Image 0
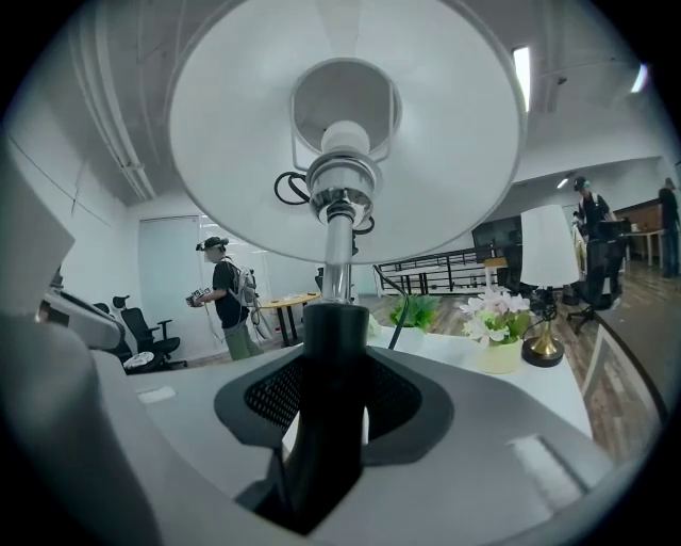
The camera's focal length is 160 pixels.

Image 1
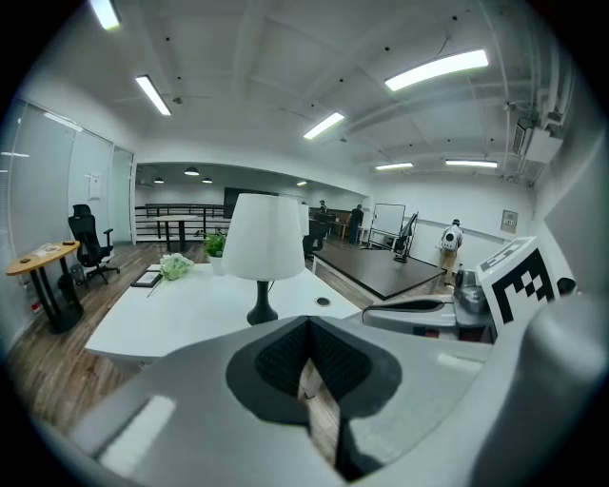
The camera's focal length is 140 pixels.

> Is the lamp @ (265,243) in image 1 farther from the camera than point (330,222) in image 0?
yes
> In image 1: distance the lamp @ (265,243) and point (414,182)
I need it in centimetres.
568.0 cm
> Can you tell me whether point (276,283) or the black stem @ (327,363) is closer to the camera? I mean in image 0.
the black stem @ (327,363)
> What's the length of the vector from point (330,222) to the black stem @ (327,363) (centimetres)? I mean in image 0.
7.5 cm
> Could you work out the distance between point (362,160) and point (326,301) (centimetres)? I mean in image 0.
8.6 cm
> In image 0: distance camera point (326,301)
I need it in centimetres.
7.6 cm
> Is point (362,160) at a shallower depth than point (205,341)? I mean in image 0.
yes
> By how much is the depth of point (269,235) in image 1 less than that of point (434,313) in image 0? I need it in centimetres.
17.1 cm
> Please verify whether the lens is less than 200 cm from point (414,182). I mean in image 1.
no
